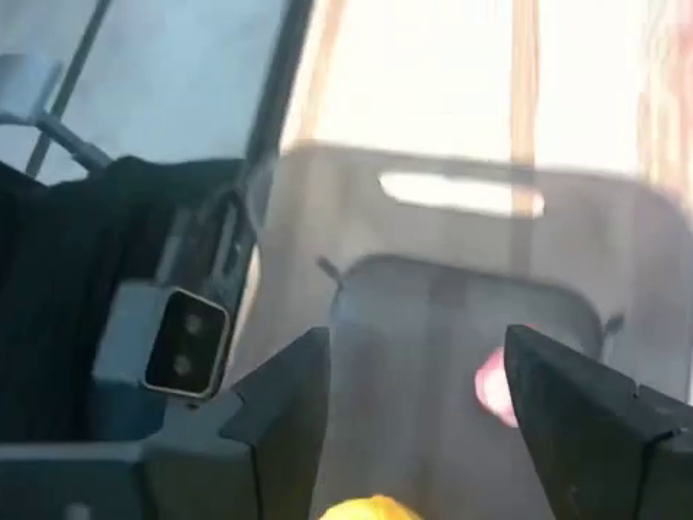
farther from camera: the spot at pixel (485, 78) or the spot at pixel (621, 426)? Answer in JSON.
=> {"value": "spot at pixel (485, 78)"}
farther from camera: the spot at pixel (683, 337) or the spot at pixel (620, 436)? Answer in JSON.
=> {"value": "spot at pixel (683, 337)"}
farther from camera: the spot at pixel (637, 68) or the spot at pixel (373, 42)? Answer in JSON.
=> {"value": "spot at pixel (373, 42)"}
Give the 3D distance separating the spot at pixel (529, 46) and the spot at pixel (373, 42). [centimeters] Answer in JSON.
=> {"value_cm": 9.0}
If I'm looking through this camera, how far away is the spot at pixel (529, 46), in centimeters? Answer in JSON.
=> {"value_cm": 24.4}
